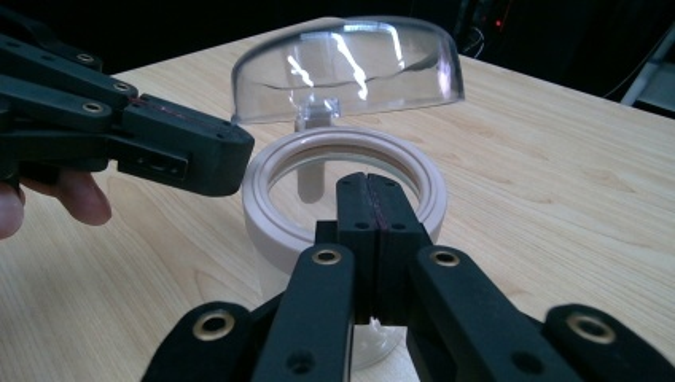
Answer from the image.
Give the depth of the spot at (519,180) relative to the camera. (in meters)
0.286 m.

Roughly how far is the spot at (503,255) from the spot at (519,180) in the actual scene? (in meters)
0.089 m.

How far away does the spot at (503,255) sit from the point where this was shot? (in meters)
0.227 m.

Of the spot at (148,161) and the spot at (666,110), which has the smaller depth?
The spot at (148,161).

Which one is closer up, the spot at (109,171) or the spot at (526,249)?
The spot at (526,249).

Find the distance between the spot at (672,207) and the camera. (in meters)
0.267 m.

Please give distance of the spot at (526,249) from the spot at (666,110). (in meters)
1.476 m.

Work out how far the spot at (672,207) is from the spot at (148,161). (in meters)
0.357 m.

